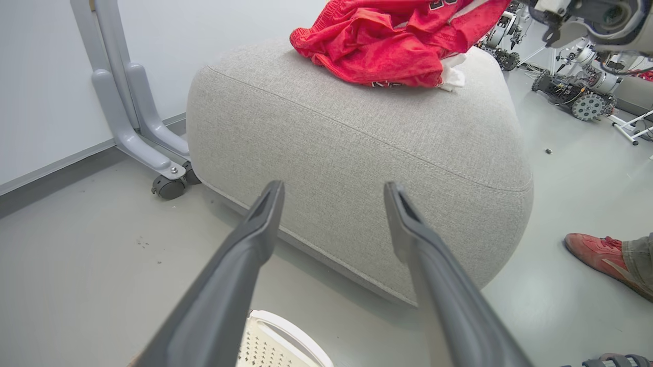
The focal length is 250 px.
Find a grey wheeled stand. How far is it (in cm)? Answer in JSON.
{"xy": [132, 118], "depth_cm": 57.3}
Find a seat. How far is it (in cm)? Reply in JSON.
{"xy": [357, 132], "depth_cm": 30.7}
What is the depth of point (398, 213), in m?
0.087
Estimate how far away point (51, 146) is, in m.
0.461
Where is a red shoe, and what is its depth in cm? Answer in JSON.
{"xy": [597, 255], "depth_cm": 62.5}
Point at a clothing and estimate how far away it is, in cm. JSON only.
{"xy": [387, 40], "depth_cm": 31.7}
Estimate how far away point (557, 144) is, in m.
1.270
